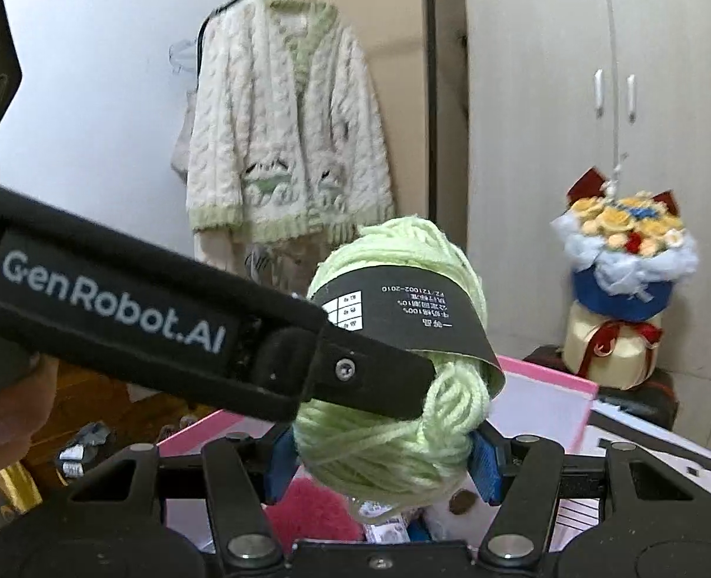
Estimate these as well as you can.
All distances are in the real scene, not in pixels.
How far from the point at 98,338 is the point at 124,59? Approx. 158.5 centimeters.
The point at 647,414 and the point at 124,59: which of them is farther from the lens? The point at 124,59.
Which sits further from the lens, the point at 624,288 or the point at 216,62? The point at 216,62.
What is the depth value of the point at 152,72? Approx. 128.0 centimeters.
